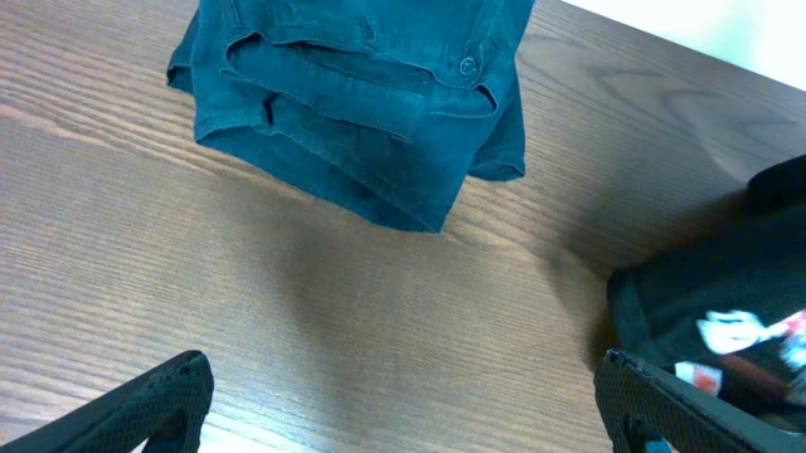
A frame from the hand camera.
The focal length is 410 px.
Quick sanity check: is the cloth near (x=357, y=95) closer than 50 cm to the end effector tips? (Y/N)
Y
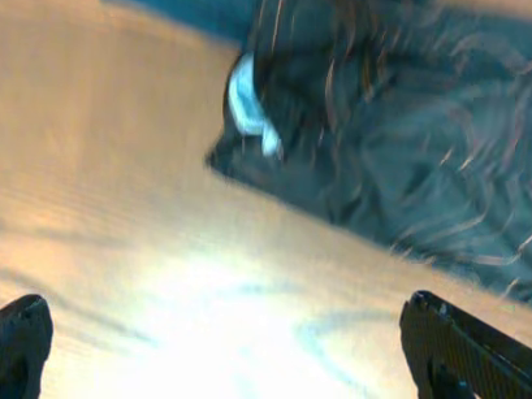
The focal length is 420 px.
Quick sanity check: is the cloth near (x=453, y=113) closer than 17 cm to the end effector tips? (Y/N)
N
